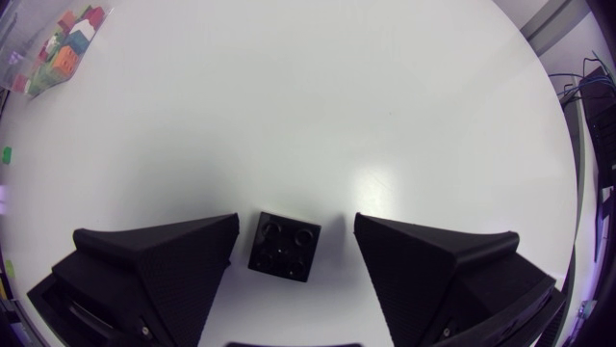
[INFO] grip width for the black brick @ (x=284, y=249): 3.2 centimetres
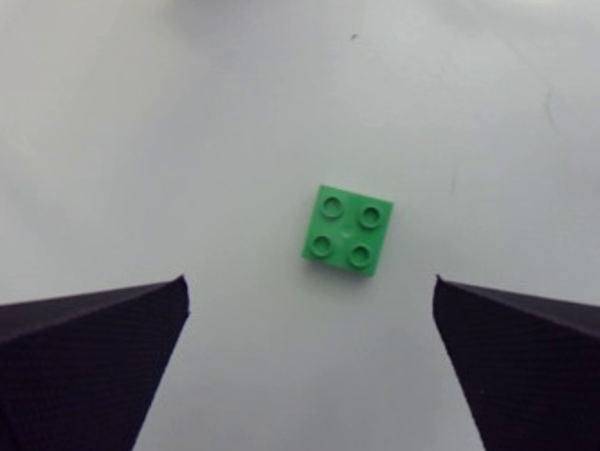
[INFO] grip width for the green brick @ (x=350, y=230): 3.0 centimetres
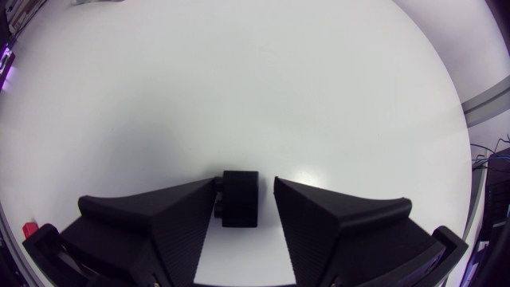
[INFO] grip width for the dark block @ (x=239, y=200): 2.2 centimetres
